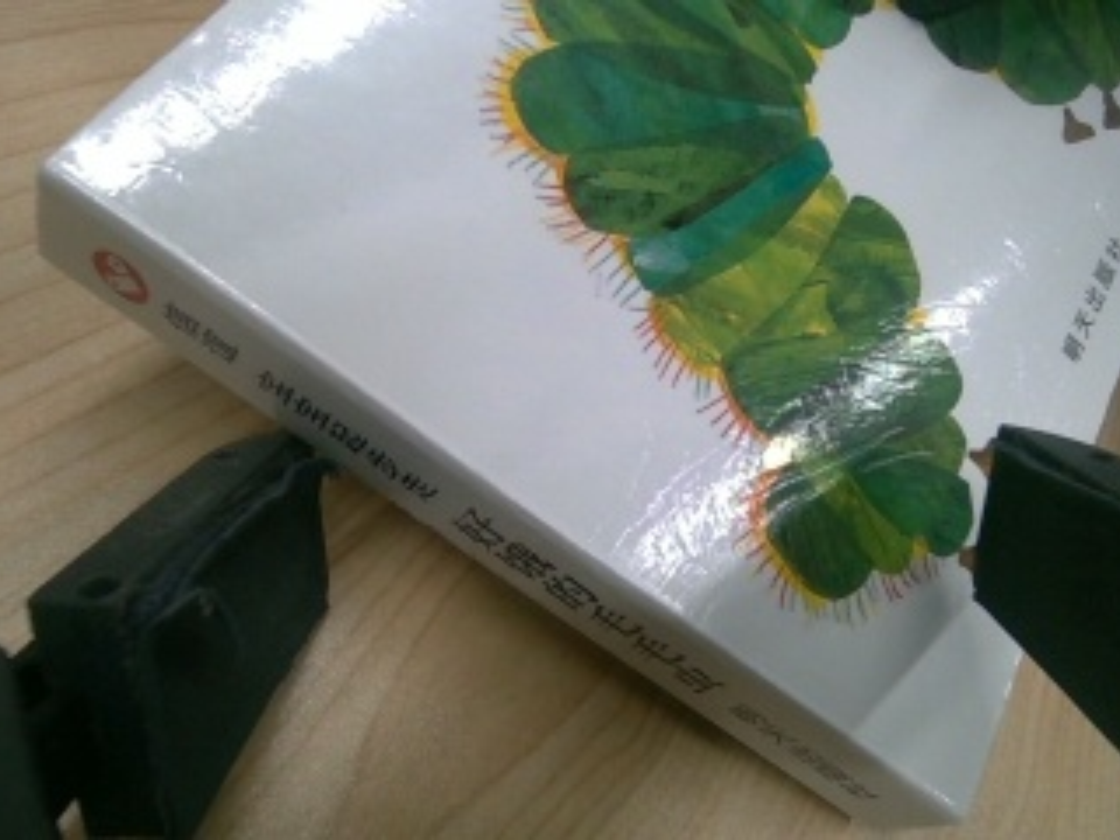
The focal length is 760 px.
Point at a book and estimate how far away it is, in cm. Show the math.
Position in the image: (649, 264)
Edge pixels: (159, 64), (1091, 437)
Apparent span = sqrt((1091 - 159)**2 + (437 - 64)**2) = 1004 px
Actual span ~ 13.1 cm
Depth = focal length * actual span / apparent span = 760 * 13.1 / 1004 = 9.9 cm
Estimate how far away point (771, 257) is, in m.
0.100
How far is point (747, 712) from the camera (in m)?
0.089
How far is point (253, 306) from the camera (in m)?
0.074
